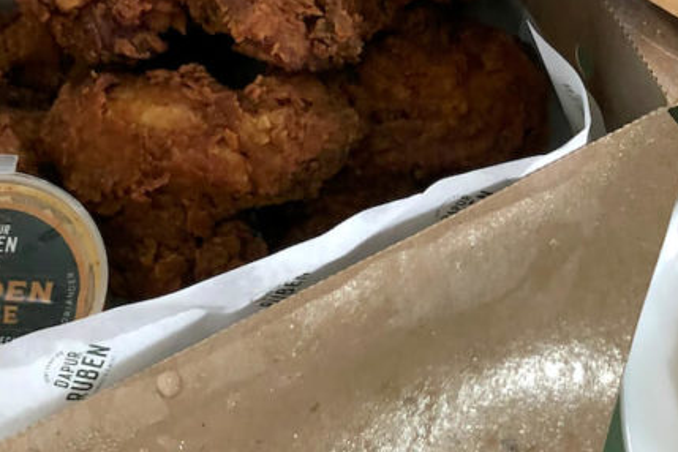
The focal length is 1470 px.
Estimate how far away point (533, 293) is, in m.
0.336
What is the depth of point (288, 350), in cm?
31.4
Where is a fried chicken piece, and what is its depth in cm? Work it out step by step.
Position in the image: (196, 139)
Opposite edges: (43, 143), (357, 136)
Span in pixels = √((357 − 43)² + (143 − 136)²) = 314 px
True span ≈ 8.2 cm
Depth = focal length × true span / span in pixels = 1470 × 8.2 / 314 = 38.4 cm
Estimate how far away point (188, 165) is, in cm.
38.3
